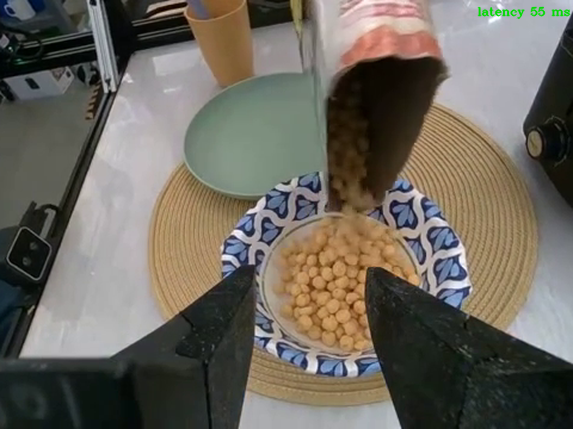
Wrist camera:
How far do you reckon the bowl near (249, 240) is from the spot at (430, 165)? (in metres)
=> 0.209 metres
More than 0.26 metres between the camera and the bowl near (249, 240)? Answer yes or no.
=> Yes
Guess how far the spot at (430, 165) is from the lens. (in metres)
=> 0.405 metres
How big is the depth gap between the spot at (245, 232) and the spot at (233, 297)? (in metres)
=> 0.250 metres
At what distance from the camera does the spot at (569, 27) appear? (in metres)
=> 0.305 metres
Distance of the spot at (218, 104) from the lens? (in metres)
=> 0.507 metres
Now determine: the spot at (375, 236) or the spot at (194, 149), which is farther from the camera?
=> The spot at (194, 149)
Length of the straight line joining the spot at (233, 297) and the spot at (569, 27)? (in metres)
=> 0.361 metres
